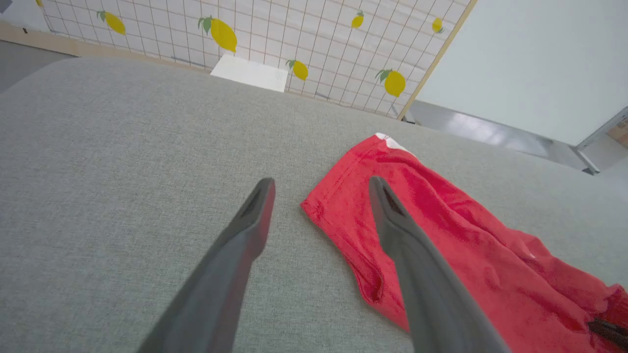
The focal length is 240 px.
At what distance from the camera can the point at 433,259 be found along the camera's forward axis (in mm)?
73

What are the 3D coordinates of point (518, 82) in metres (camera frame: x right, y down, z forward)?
(0.902, -0.376, 1.012)

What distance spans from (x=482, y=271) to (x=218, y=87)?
0.374m

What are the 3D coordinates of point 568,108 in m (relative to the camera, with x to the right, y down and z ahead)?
(1.246, -0.290, 1.096)

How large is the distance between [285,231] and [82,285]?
0.143 meters

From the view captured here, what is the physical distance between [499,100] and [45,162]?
4.753 ft

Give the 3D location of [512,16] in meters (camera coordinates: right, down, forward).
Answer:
(0.726, -0.548, 0.824)

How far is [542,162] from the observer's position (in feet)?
1.450

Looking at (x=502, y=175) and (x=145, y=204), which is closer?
(x=145, y=204)

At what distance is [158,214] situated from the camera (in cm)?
19.2

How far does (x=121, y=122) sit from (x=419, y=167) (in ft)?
1.060

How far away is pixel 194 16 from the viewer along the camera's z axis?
70.8 centimetres

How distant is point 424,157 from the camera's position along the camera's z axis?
0.334m

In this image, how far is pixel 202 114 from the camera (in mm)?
283

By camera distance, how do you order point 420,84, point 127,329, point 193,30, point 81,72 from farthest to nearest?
point 420,84 → point 193,30 → point 81,72 → point 127,329

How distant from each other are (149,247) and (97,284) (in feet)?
0.120

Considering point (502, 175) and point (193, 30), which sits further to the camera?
point (193, 30)

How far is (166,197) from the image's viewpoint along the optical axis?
0.204 m

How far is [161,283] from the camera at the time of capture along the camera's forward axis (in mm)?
163

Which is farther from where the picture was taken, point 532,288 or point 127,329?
point 532,288

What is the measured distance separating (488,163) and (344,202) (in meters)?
0.284

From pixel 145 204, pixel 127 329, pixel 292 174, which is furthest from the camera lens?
pixel 292 174

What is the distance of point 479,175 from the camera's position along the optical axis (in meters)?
0.339
